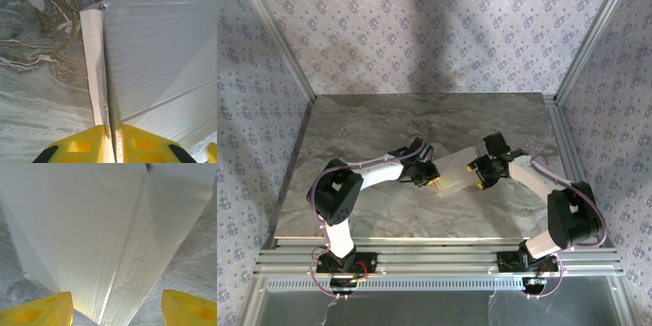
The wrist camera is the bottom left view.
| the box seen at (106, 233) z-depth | 5.9 inches |
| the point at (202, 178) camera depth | 3.7 inches |
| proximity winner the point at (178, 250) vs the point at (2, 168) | the point at (178, 250) |
